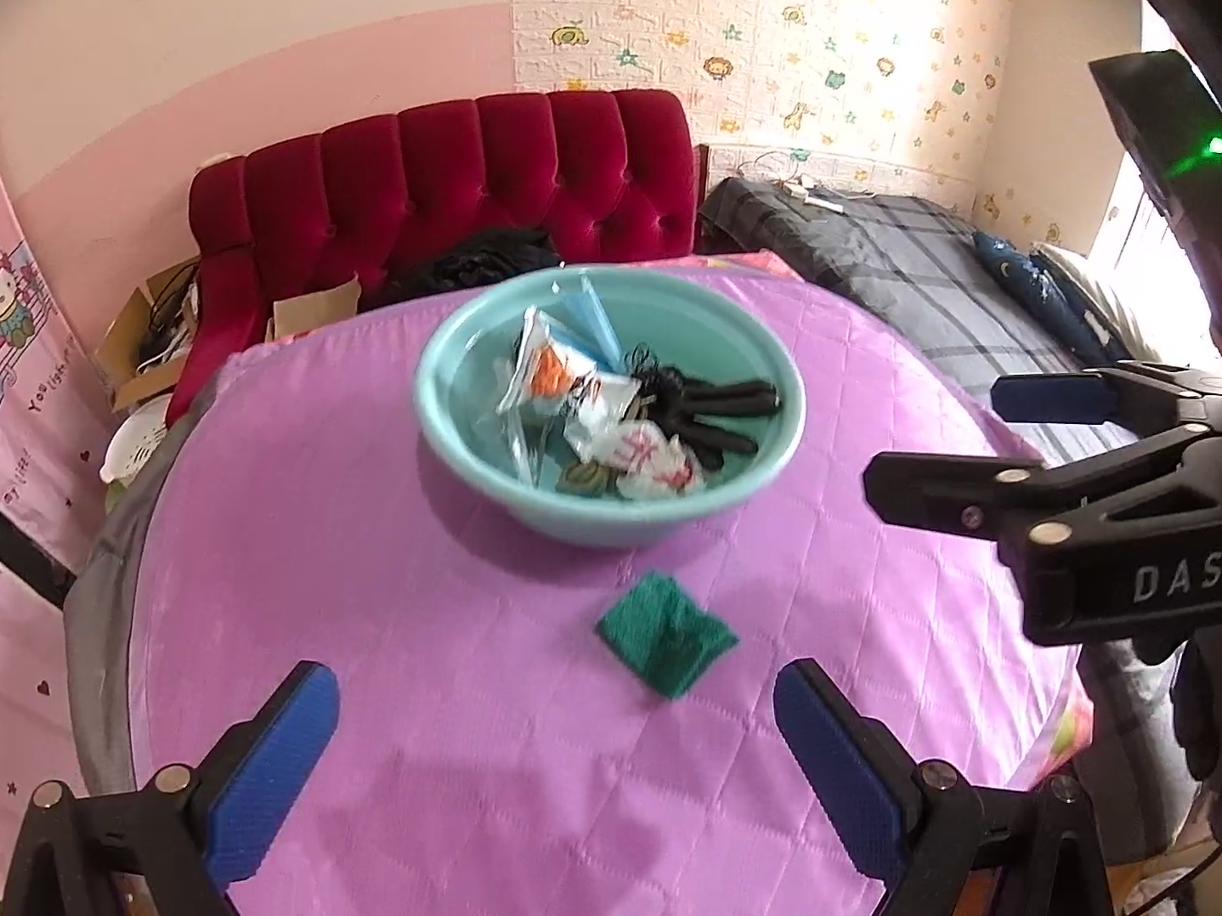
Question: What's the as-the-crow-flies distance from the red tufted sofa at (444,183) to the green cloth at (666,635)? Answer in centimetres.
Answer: 110.8 cm.

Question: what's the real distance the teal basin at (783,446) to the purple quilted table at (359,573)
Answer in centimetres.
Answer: 29.9 cm.

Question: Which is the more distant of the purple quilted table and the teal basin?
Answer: The purple quilted table.

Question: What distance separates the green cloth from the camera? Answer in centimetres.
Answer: 32.3 cm.

